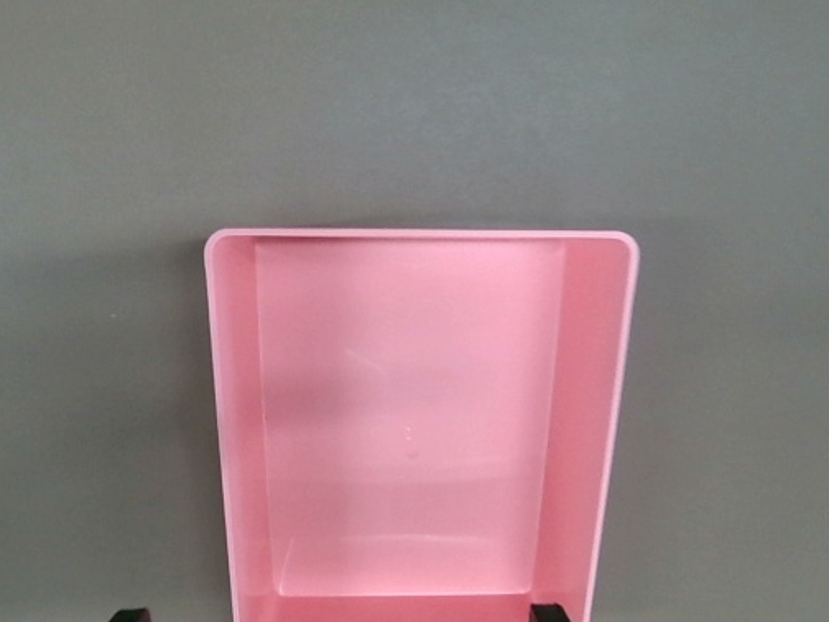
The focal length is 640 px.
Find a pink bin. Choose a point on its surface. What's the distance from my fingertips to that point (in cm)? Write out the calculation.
Where the fingertips would meet: at (342, 616), depth ≈ 16.4 cm
Pink bin: at (592, 415), depth ≈ 41.1 cm
Ahead = object depth − fingertip depth = 41.1 − 16.4 = 24.7 cm
Right of the fingertips ≈ 14.6 cm
Down from the fingertips ≈ -4.0 cm
Total distance = √(ahead² + right² + down²) = √(24.7² + 14.6² + (-4.0)²) = 29.0 cm
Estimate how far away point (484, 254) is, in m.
0.45
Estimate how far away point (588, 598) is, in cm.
42.8
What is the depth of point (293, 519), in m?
0.51
